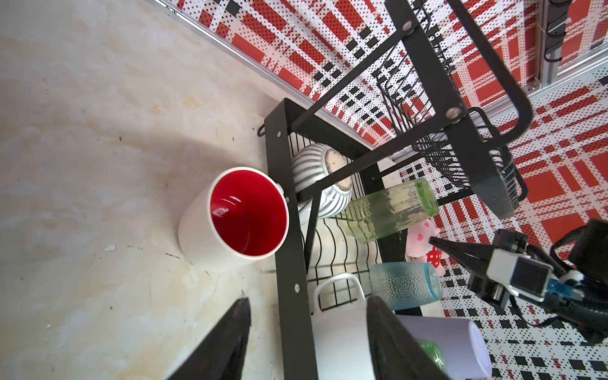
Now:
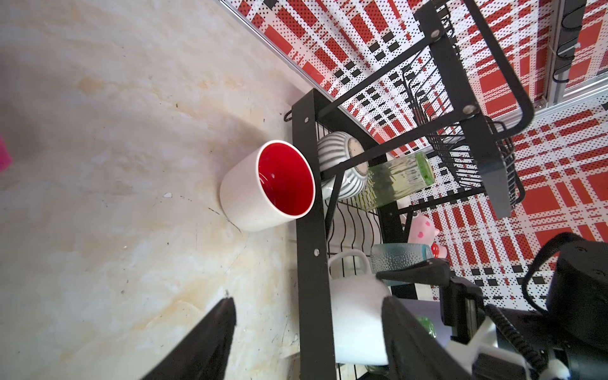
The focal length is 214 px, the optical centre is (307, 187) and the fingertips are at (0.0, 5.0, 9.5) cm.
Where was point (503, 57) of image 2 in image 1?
[486, 44]
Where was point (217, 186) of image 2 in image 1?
[175, 226]
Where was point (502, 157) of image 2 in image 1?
[498, 170]
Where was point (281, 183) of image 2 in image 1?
[250, 212]
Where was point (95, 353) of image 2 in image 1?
out of view
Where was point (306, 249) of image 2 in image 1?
[285, 283]
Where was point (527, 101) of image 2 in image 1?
[519, 94]
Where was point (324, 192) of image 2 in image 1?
[302, 216]
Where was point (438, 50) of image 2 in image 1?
[413, 44]
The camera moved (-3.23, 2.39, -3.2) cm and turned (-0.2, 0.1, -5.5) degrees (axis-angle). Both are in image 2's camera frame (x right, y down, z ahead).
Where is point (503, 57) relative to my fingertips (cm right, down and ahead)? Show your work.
Match in image 1: (486, 44)
Lens distortion: small
With the camera's turn undone = (486, 44) rotated by (0.2, -0.1, 5.5) degrees = (499, 61)
Shift in x = 499 - 503 = -4 px, too small to triangulate
Depth by eye ≈ 18.5 cm
Right of the camera ≈ 17.0 cm
Down from the camera ≈ -10.6 cm
From the fingertips = (right, down, depth) - fingertips = (17.0, -10.6, 18.5) - (0.0, 5.0, 9.5) = (17.0, -15.6, 9.0) cm
If I closed now, would that point be between the fingertips? no
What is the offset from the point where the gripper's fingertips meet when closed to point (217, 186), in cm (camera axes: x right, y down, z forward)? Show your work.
Match in image 1: (175, 226)
Lens distortion: small
With the camera's turn undone = (175, 226) rotated by (0.2, -0.1, 5.5) degrees = (171, 212)
Shift in x = 171 - 217 = -46 px
Pixels from centre = 171 - 307 = -136 px
Depth = (focal length * move right - pixels from centre * move ahead) / shift = (214 * (-3.23) - (-136) * (-3.2)) / (-46) = (-691.22 - 435.2) / (-46) = -1126.42 / (-46) = 24.5 cm
Right of the camera = (x - centre x) * depth / focal length = (217 - 307) * 24.5 / 214 = -10.3 cm
Down from the camera = (y - centre y) * depth / focal length = (186 - 187) * 24.5 / 214 = -0.1 cm
From the fingertips = (right, down, depth) - fingertips = (-10.3, -0.1, 24.5) - (0.0, 5.0, 9.5) = (-10.3, -5.1, 15.0) cm
If I closed now, would that point be between the fingertips? no
